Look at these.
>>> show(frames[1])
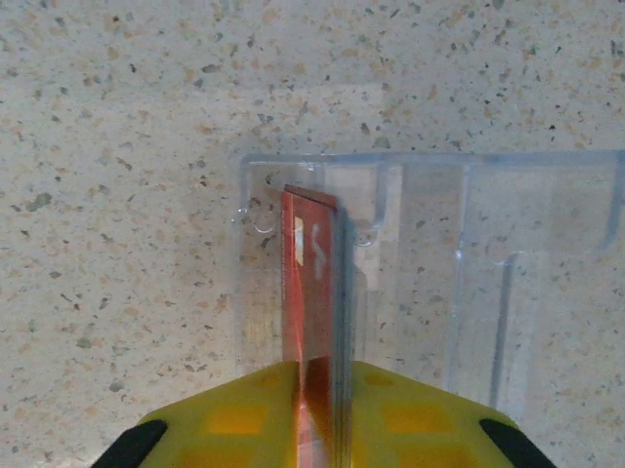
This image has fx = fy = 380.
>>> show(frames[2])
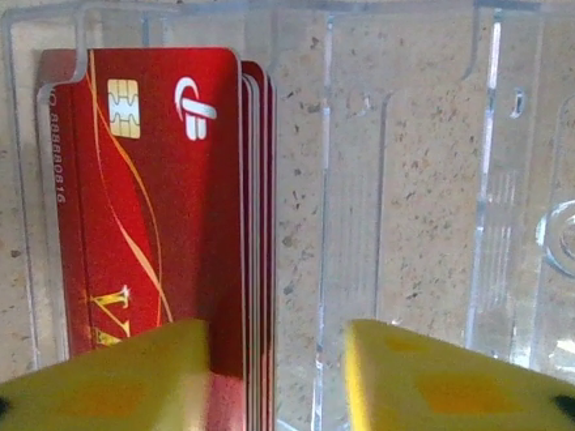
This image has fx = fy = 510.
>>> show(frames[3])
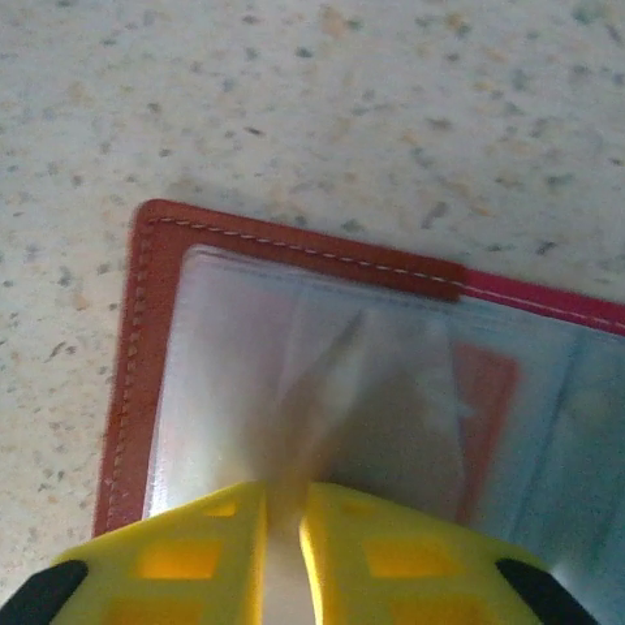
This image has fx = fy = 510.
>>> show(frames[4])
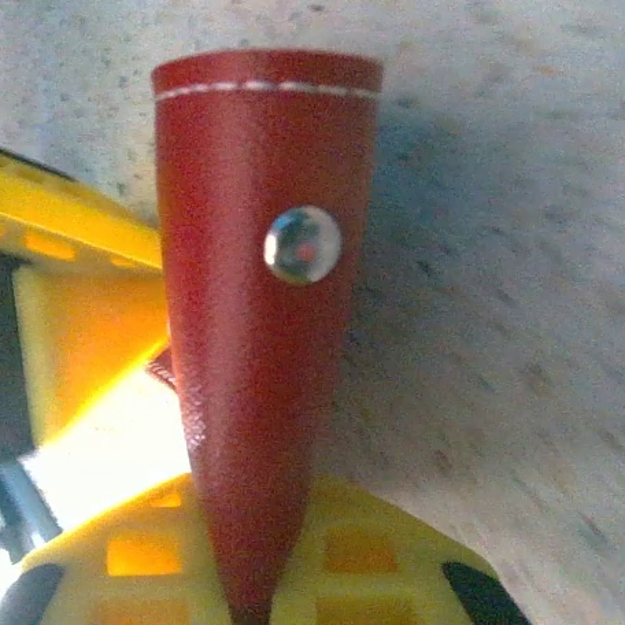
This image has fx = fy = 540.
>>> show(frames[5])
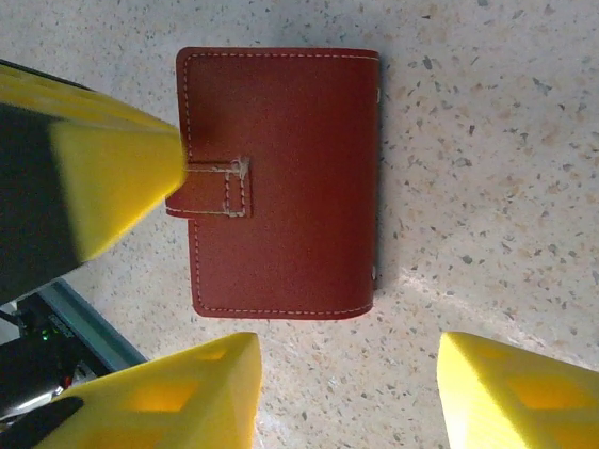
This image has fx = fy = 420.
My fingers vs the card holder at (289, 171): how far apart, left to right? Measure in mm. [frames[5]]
Left by 22 mm
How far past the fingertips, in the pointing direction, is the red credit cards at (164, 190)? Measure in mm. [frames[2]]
11 mm
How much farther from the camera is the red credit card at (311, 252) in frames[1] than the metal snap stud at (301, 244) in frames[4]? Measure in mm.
33 mm
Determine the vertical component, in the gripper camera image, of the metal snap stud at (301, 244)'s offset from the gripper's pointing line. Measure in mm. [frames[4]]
Up by 54 mm
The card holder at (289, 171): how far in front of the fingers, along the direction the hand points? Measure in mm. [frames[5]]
77 mm
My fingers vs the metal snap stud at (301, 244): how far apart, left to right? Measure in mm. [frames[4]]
Right by 4 mm
